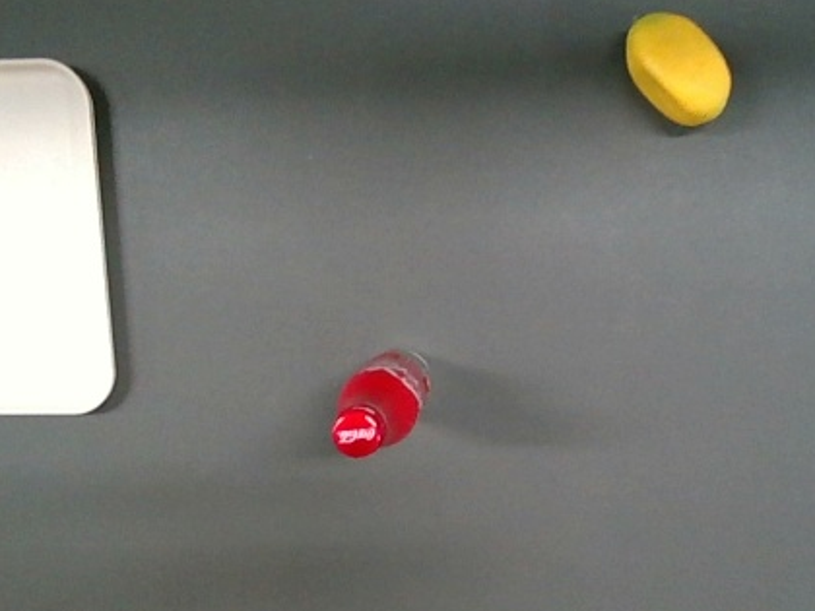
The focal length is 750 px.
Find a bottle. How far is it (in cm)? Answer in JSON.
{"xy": [383, 400], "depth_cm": 43.6}
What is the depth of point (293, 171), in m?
0.560
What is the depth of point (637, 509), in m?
0.592
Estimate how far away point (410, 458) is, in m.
0.591
